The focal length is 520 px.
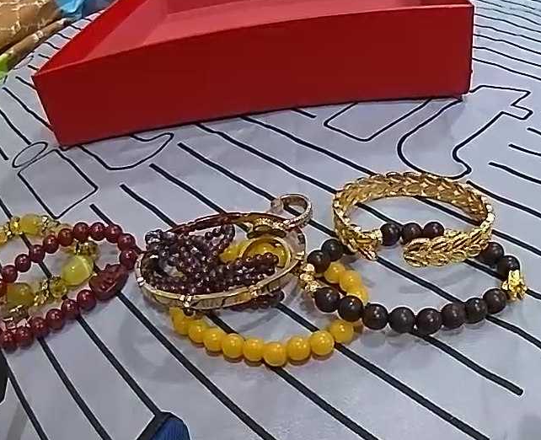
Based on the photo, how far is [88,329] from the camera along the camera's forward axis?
0.188 meters

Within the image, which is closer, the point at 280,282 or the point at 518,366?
the point at 518,366

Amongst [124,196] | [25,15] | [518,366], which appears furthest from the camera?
[25,15]

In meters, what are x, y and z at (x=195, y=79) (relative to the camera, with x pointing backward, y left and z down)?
(-0.268, 0.042, -0.073)

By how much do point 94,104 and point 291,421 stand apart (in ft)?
0.704

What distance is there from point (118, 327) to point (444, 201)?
5.32 inches

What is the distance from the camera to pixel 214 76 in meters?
0.266

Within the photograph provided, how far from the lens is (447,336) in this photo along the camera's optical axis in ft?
0.495

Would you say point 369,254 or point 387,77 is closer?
point 369,254

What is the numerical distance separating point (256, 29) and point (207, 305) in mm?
143

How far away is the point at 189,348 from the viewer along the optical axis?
0.559ft

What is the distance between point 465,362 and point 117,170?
0.199 m

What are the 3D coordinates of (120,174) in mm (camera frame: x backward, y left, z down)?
(-263, 79, -24)

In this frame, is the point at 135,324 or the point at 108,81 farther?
the point at 108,81

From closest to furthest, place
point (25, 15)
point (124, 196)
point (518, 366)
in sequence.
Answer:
point (518, 366) → point (124, 196) → point (25, 15)

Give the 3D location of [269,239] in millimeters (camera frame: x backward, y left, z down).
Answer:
(-190, 0, 7)

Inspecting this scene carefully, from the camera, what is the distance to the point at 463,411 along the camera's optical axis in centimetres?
13.0

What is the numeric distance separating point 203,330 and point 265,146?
112mm

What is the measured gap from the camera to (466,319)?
0.151 metres

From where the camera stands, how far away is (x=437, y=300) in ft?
0.534

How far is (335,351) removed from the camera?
0.516 ft

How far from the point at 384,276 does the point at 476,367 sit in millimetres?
48

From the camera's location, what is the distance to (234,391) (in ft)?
0.505
